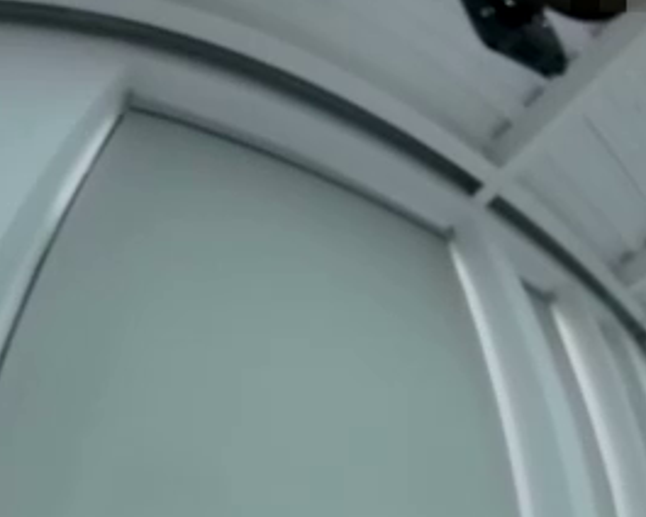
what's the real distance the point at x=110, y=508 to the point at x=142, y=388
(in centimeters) 23.3 centimeters
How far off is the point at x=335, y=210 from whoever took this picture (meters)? 1.444 meters
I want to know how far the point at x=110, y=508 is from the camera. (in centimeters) 42.9 centimeters
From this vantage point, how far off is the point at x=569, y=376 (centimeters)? 186.8 centimeters
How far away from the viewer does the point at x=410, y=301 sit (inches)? 51.9 inches
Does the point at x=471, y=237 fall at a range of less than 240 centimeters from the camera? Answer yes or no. yes
